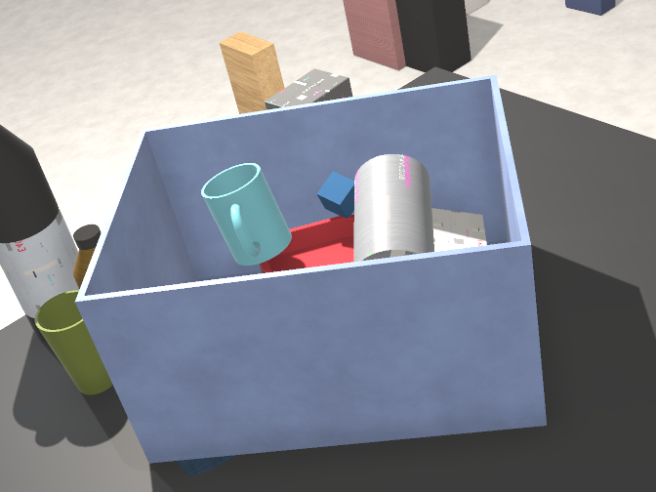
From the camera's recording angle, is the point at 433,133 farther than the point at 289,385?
Yes

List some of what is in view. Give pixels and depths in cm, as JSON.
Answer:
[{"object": "mug", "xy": [247, 214], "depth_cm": 96.2}, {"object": "cube", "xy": [338, 194], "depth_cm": 102.6}, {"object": "cup", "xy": [72, 343], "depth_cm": 103.2}, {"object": "bottle", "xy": [15, 209], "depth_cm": 106.0}]

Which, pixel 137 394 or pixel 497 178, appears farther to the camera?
pixel 497 178

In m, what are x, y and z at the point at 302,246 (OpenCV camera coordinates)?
(-0.028, 0.001, 1.050)

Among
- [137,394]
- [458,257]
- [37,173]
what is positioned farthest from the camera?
[37,173]

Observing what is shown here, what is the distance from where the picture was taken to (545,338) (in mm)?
1022

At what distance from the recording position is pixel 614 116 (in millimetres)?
2671

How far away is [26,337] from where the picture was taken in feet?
3.925

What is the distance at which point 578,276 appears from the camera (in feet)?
3.572

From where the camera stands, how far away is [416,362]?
88.6 cm

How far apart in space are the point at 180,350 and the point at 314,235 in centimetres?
22.7

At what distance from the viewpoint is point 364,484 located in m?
0.915

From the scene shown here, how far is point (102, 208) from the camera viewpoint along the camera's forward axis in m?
2.814

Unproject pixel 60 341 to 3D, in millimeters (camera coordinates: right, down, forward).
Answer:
(-285, 101, 1028)

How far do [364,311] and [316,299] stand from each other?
1.73 inches

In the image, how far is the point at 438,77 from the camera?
1520 millimetres

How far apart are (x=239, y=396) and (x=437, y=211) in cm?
32.6

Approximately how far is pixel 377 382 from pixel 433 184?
0.988 feet
